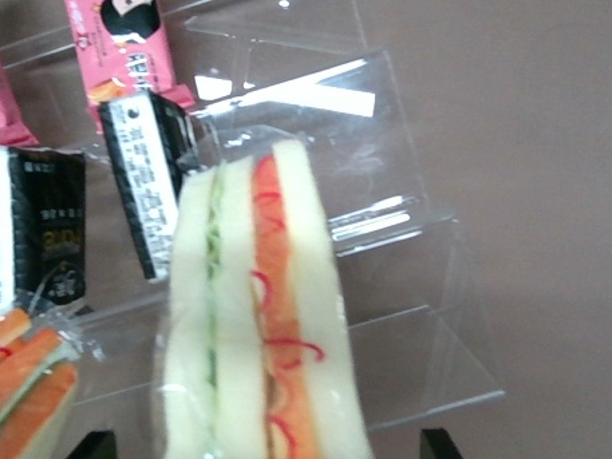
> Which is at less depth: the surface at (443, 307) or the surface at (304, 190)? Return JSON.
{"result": "surface at (304, 190)"}
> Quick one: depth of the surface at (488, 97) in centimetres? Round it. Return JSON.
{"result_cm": 34}
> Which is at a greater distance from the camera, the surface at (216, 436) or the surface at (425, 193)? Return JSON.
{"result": "surface at (425, 193)"}
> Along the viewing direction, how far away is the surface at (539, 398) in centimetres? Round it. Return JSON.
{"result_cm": 35}
